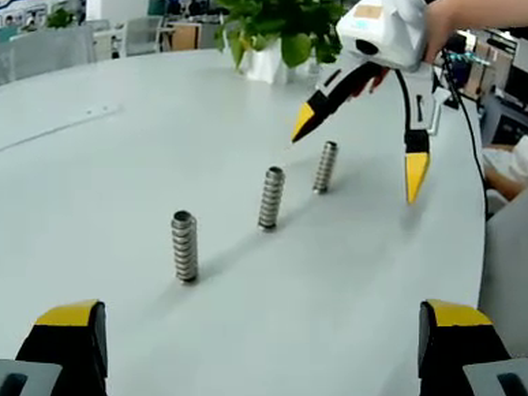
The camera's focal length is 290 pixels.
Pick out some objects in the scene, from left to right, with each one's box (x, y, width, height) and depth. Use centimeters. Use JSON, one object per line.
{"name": "gray mesh chair", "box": [8, 26, 85, 55], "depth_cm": 75.8}
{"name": "green potted plant", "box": [46, 7, 28, 22], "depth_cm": 210.4}
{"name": "gray mesh chair", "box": [123, 16, 39, 40], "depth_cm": 267.6}
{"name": "metal spring", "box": [171, 210, 27, 74], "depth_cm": 16.4}
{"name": "metal spring", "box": [258, 167, 27, 64], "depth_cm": 22.7}
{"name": "metal spring", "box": [314, 141, 24, 53], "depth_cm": 29.6}

